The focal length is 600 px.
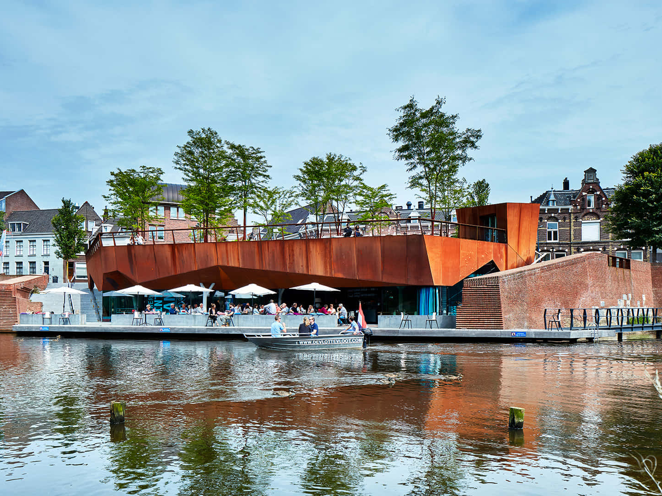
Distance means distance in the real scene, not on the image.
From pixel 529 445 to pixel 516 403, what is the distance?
3.58 meters

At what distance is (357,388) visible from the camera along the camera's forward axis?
16.2 meters

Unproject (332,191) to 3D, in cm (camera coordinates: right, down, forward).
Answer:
(12, -412, 4416)

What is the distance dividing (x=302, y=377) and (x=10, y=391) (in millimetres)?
7968

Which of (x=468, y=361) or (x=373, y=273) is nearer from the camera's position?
(x=468, y=361)

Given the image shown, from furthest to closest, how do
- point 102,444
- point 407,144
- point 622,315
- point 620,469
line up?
1. point 407,144
2. point 622,315
3. point 102,444
4. point 620,469

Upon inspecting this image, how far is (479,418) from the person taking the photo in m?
12.6

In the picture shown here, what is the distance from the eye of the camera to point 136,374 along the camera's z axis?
63.6ft

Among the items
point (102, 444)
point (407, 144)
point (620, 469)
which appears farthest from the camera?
point (407, 144)

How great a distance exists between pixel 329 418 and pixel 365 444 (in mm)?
1988

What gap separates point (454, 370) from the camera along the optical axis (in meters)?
19.6

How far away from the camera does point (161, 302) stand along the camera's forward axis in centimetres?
4242

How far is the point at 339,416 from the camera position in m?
12.8

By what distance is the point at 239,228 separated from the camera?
43.2 metres

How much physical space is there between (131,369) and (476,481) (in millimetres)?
14730

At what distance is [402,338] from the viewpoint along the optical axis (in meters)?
30.1

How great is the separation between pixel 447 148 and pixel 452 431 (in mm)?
30900

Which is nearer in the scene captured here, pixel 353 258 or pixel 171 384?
pixel 171 384

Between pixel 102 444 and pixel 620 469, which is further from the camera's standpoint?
pixel 102 444

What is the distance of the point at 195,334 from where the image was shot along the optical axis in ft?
108

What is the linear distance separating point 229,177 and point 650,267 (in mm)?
32536

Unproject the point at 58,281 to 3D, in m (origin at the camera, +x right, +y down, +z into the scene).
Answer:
(-31.94, 3.96, 71.27)

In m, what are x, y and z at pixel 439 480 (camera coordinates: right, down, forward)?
(1.60, 3.45, 8.92)
